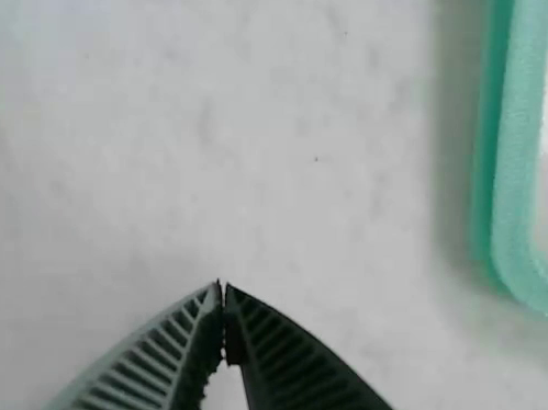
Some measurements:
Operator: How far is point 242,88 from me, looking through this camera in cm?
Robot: Somewhere near 19.3 cm.
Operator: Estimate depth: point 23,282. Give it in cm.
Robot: I'd say 18.0 cm.
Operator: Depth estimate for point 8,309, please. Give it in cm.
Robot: Looks like 17.8 cm.
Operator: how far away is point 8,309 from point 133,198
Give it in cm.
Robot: It comes to 6.0 cm.
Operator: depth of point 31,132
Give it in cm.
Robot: Approximately 18.7 cm.
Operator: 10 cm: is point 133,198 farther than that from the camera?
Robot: yes
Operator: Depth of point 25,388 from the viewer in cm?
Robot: Roughly 17.5 cm.
